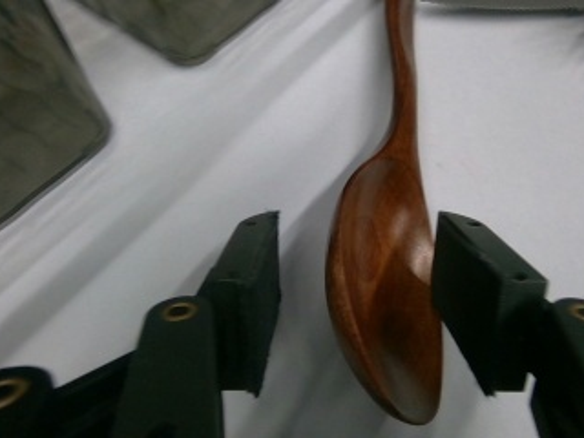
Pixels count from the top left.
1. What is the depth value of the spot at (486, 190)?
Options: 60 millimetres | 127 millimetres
127 millimetres
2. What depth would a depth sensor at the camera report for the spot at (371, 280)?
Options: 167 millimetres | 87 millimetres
87 millimetres
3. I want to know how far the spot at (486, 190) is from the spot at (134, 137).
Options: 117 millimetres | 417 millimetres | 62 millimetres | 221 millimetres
117 millimetres
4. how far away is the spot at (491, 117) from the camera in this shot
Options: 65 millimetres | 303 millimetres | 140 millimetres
140 millimetres
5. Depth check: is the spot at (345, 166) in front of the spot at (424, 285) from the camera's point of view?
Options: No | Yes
No
